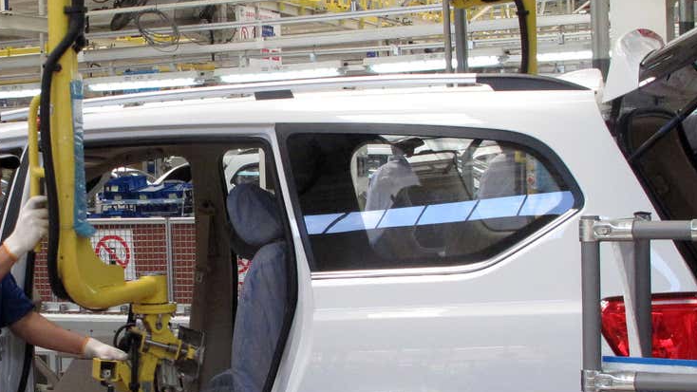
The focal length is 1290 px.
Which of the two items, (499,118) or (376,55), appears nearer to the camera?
(499,118)

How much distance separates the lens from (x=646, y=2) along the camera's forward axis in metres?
6.97

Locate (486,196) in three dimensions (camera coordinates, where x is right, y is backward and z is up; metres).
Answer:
(0.38, -3.64, 0.00)

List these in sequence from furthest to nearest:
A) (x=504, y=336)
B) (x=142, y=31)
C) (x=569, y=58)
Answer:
(x=569, y=58) → (x=142, y=31) → (x=504, y=336)

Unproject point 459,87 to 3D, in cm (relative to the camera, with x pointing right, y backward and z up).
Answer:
(32, -393, 32)

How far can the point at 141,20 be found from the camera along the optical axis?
561 inches

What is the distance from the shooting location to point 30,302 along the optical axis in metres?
3.90

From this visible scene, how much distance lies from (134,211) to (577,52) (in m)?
5.20

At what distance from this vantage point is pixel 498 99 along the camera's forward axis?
369 cm

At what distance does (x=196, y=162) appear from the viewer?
4.93 metres

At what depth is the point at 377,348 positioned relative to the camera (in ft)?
11.6

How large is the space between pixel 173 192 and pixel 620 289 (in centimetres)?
1019

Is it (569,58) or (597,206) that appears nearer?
(597,206)

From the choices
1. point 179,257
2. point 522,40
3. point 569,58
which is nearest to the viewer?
point 522,40

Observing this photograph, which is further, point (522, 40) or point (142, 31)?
point (142, 31)

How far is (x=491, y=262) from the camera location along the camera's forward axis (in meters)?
3.52

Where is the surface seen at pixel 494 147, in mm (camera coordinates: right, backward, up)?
(399, -3668, 133)

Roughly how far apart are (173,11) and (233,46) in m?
0.78

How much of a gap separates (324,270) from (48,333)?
87cm

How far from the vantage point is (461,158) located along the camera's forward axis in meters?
3.74

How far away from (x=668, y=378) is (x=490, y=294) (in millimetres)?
749

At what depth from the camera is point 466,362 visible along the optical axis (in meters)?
3.45

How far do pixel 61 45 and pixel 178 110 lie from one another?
1.67 ft
